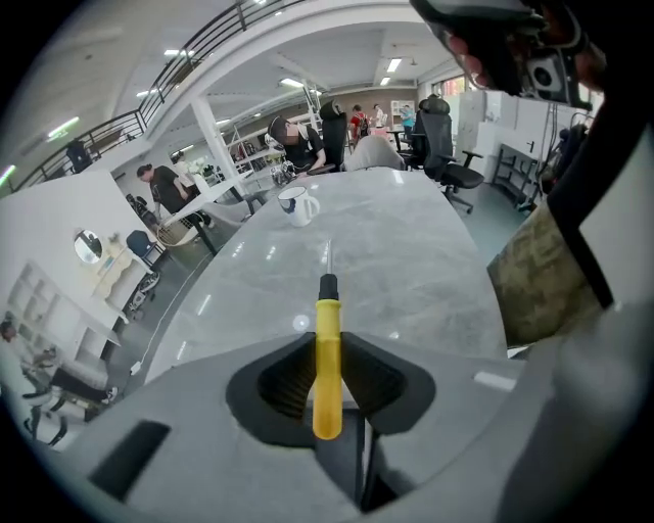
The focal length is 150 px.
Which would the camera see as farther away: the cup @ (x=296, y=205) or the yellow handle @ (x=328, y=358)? the cup
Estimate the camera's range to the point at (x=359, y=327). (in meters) 0.217 m
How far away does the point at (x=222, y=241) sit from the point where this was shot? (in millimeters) 2080 mm
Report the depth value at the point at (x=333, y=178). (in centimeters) 64.9 cm
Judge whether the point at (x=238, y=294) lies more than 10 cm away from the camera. yes
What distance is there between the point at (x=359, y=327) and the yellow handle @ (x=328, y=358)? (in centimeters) 13.7 cm
